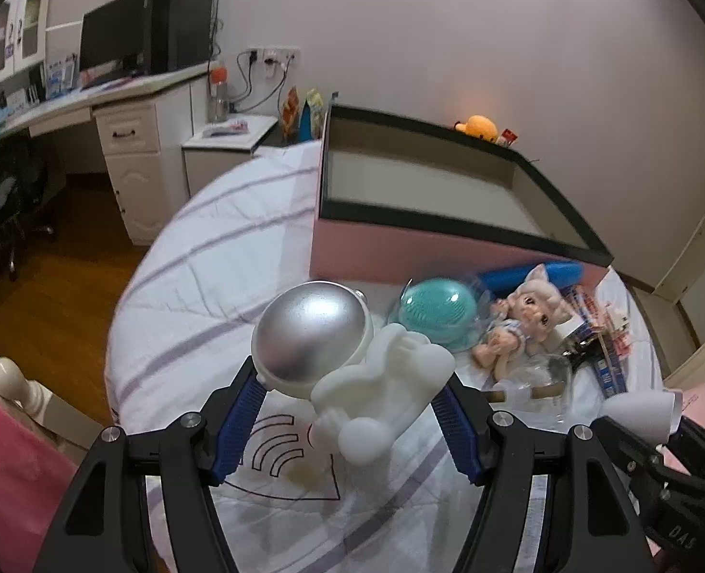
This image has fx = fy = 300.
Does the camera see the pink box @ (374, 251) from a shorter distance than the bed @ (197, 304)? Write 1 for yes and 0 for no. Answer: 0
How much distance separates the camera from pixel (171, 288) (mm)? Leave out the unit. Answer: 158
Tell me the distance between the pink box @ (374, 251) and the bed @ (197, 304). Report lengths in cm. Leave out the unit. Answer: 11.3
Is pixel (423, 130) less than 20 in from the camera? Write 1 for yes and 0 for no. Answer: 1
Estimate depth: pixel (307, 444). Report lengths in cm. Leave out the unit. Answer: 11.9
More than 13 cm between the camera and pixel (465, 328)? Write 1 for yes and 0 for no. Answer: 1
